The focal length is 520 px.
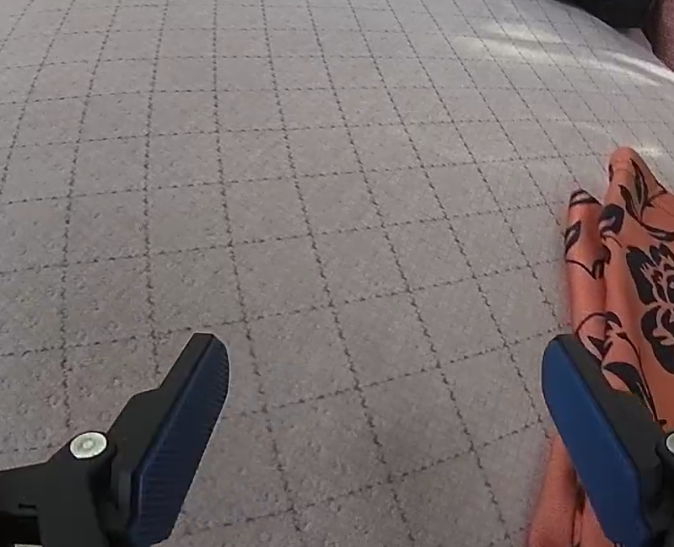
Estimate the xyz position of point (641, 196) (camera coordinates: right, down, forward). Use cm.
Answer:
(17.5, -4.0, 26.0)

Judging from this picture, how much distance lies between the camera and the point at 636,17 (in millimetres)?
462

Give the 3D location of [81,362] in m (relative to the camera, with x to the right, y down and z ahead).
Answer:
(-0.092, 0.034, 0.170)

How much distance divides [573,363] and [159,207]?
0.177m

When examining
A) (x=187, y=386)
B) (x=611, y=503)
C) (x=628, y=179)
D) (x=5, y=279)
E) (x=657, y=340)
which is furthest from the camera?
(x=628, y=179)

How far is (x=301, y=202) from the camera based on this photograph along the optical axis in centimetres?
23.4

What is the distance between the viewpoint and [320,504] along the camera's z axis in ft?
0.532

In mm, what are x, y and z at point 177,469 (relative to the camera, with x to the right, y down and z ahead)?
(-29, 36, 86)

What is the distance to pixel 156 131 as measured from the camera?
9.43 inches

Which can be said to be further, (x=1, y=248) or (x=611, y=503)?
(x=1, y=248)

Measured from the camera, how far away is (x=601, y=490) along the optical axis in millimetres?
79

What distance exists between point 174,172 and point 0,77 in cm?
13.7

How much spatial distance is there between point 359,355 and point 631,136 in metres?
0.302

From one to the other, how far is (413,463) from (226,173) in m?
0.150

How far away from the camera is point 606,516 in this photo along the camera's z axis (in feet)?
0.245

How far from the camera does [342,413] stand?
182mm

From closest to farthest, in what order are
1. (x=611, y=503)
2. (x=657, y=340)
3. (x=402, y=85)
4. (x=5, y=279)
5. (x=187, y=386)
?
1. (x=611, y=503)
2. (x=187, y=386)
3. (x=5, y=279)
4. (x=657, y=340)
5. (x=402, y=85)

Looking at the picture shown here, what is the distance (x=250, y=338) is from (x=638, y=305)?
0.571 feet

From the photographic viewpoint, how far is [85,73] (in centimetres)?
25.2

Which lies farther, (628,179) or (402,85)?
(402,85)

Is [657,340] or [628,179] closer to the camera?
[657,340]

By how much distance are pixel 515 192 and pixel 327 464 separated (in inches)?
7.18

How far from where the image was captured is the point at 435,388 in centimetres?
19.5
